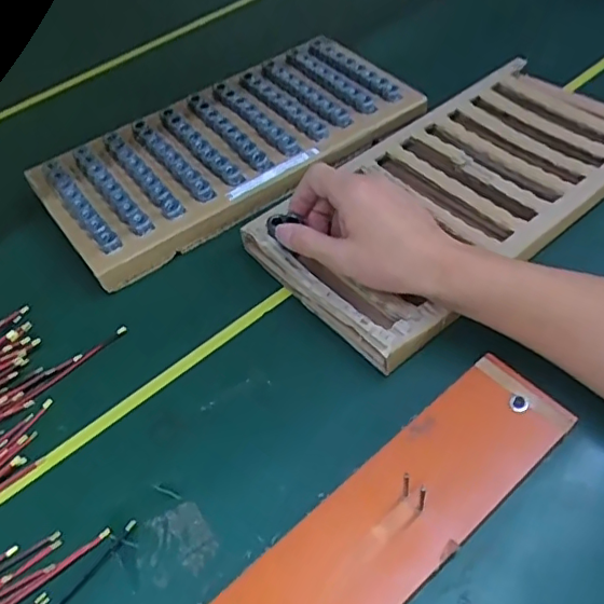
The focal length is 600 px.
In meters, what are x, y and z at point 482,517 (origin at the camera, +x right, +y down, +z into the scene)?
(0.107, 0.128, 0.358)

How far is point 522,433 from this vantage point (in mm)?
390

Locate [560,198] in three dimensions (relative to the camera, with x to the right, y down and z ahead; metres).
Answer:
(0.213, -0.085, 0.498)

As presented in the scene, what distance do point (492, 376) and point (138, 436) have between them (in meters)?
0.25

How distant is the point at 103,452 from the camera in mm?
417

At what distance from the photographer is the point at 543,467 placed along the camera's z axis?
14.79 inches

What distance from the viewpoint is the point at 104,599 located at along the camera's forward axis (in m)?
0.35

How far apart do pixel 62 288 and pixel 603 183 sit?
1.509 ft

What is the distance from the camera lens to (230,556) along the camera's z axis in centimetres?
36.3

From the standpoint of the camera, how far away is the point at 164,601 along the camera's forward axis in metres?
0.35

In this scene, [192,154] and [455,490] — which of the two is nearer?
[455,490]

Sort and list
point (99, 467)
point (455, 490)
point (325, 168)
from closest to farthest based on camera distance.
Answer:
point (455, 490)
point (99, 467)
point (325, 168)

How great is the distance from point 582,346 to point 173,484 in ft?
0.92

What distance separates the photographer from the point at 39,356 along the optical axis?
46.4 centimetres

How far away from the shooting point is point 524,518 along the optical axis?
0.36 meters

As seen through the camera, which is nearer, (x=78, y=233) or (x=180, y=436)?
(x=180, y=436)

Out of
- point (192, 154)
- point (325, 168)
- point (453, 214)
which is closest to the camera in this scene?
point (325, 168)

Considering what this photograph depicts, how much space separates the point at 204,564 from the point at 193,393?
4.87 inches

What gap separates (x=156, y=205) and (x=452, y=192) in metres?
0.26

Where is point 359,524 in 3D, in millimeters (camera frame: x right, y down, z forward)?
(34, 131, 355)

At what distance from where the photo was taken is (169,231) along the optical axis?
518 millimetres

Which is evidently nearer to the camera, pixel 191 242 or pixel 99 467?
pixel 99 467
